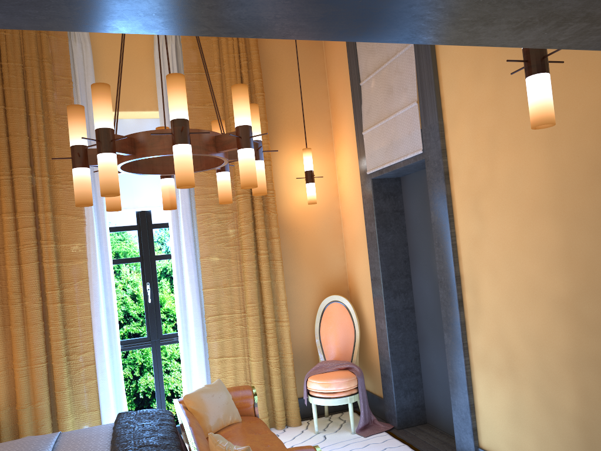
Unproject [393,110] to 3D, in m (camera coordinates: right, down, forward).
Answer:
(0.72, -0.97, 4.01)

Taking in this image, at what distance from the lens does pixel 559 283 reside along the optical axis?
2.68 m

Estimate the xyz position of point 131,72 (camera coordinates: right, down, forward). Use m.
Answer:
(-1.52, -1.48, 4.70)

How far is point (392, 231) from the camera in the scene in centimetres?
453

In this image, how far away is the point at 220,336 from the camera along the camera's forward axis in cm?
467

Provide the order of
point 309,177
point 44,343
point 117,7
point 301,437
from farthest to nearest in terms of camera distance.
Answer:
point 309,177 > point 301,437 > point 44,343 > point 117,7

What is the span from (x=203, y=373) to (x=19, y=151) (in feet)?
7.84

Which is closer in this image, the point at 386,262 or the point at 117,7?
the point at 117,7

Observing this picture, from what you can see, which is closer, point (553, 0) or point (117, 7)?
point (117, 7)

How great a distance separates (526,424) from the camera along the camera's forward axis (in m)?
3.00

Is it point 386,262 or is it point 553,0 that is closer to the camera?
point 553,0

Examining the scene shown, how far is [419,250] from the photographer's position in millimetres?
4401

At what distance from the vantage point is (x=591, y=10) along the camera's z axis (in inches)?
49.9

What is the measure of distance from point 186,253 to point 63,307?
1087 millimetres

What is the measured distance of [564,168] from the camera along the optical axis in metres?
2.58

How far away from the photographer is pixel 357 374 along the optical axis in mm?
4525

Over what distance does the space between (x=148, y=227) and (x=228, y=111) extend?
4.33 feet

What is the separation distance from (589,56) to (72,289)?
394 centimetres

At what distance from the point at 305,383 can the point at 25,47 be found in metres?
3.68

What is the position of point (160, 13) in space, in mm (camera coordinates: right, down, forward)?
(-286, -456, 1064)

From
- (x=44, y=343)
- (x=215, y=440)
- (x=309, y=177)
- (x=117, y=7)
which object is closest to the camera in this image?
(x=117, y=7)

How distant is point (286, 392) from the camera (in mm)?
4810

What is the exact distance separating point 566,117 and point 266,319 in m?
3.04
